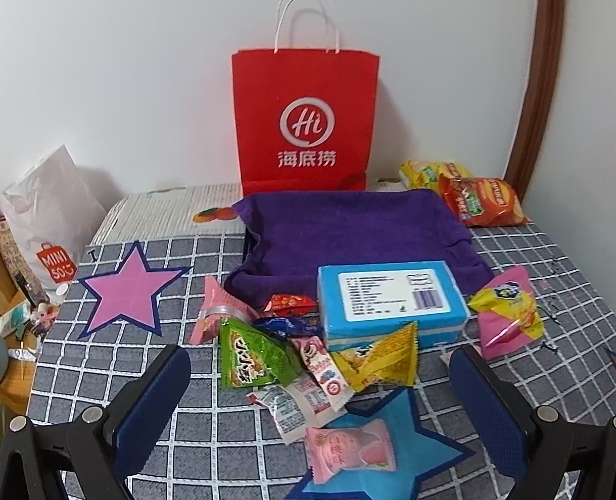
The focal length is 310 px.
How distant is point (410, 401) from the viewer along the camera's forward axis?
0.907 feet

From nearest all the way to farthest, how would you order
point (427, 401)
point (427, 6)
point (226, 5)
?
point (427, 401), point (226, 5), point (427, 6)

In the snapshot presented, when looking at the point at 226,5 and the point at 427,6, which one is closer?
the point at 226,5

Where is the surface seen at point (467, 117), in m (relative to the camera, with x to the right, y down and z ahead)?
(0.370, -0.315, 0.612)

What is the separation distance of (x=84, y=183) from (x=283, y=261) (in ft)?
1.469

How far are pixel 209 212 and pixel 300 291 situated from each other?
269 millimetres

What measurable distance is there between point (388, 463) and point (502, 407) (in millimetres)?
202

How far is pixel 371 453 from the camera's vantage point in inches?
8.56

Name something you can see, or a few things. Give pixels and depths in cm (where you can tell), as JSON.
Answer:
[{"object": "red paper bag", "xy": [306, 120], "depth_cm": 46.0}, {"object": "yellow triangular packet", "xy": [384, 363], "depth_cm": 25.4}, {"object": "white bag", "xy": [48, 221]}, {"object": "purple cloth-lined tray", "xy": [357, 232], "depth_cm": 49.1}, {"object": "checked tablecloth", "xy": [205, 474], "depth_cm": 20.8}, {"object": "pink peach packet", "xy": [349, 449], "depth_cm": 22.1}]

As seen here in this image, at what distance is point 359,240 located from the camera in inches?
18.61

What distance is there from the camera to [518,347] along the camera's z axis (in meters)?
0.312

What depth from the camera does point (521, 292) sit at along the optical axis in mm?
316

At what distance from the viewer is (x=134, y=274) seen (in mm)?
405

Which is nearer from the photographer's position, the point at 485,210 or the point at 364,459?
the point at 364,459

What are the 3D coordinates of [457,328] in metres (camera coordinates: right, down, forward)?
(0.164, 0.086, 0.308)

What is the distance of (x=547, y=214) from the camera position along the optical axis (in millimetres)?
626

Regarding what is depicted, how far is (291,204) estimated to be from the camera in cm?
51.4

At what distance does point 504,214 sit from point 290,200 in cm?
40.6
